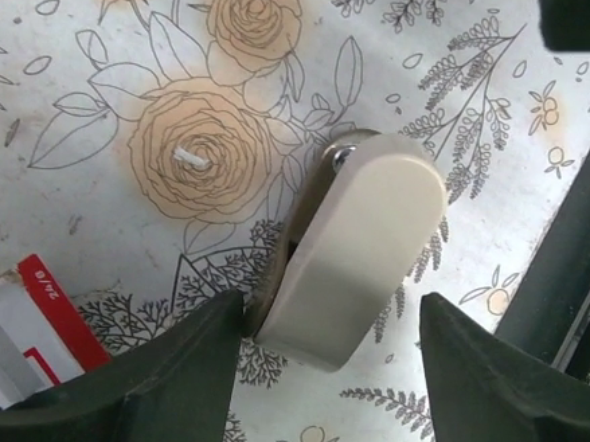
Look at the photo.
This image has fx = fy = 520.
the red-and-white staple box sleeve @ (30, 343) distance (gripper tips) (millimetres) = 76
